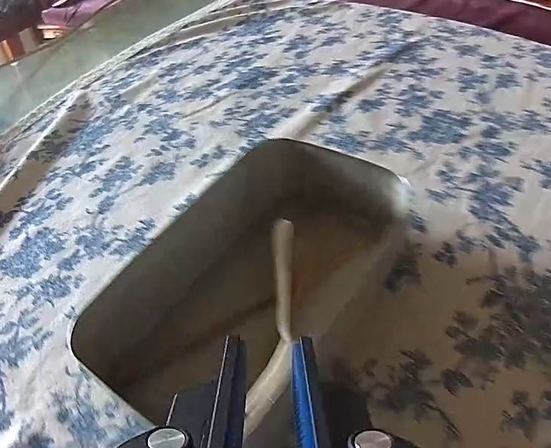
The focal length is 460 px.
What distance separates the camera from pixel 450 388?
0.239 metres

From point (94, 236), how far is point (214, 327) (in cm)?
14.7

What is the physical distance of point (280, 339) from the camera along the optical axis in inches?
10.68

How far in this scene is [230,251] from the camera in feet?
1.093

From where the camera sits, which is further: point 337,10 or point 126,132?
point 337,10

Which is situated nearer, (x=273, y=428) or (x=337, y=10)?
(x=273, y=428)

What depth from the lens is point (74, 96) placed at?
55.2 centimetres

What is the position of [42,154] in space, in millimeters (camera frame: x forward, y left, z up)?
(465, 259, 79)

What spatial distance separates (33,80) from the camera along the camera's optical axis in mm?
656

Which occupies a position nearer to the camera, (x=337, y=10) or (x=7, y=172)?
(x=7, y=172)

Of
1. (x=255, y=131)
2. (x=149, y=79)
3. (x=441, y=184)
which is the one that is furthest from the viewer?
(x=149, y=79)

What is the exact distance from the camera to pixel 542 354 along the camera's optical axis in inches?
9.52

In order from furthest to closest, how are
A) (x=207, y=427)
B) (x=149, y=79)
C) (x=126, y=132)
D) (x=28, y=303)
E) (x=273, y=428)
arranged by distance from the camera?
(x=149, y=79) → (x=126, y=132) → (x=28, y=303) → (x=273, y=428) → (x=207, y=427)

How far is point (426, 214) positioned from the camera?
33.6 centimetres

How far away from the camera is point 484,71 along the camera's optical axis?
0.481 metres

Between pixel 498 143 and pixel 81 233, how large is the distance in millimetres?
379

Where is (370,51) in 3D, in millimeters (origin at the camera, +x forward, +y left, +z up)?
(541, -118, 215)

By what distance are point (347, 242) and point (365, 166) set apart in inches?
2.19

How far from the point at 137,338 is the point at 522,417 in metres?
0.241

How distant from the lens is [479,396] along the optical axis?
0.760 ft

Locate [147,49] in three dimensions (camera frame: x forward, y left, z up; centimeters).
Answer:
(64.0, 19.0, 26.2)

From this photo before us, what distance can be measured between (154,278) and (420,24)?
525 millimetres

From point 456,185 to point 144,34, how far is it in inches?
22.71
